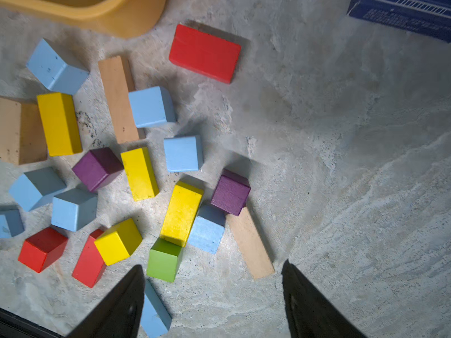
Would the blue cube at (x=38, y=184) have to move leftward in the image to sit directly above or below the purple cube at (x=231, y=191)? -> no
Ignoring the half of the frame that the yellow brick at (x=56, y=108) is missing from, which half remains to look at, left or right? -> left
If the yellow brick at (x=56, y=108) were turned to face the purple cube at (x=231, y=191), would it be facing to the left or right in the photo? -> right
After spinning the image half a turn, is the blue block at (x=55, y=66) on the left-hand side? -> no
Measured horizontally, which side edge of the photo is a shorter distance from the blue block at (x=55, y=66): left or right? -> left
